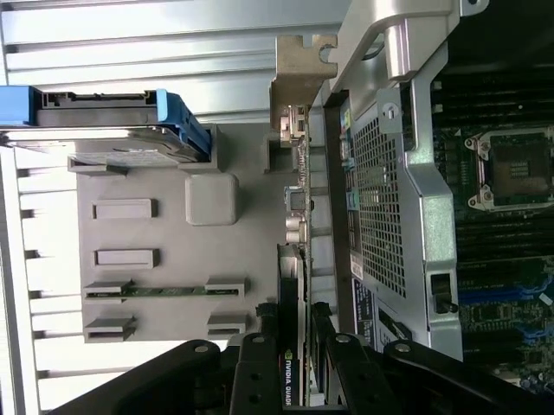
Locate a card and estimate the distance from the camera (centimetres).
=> (300, 199), 15 centimeters
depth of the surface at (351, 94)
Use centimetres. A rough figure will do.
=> 28
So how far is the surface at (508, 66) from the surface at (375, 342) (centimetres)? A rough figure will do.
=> 28
